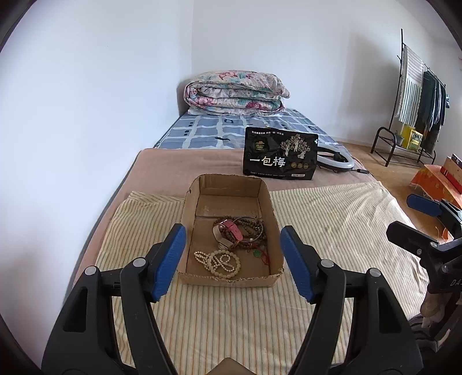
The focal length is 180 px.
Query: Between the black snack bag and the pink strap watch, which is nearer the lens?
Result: The pink strap watch.
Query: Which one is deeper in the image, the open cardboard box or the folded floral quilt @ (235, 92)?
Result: The folded floral quilt.
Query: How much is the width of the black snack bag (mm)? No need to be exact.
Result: 151 millimetres.
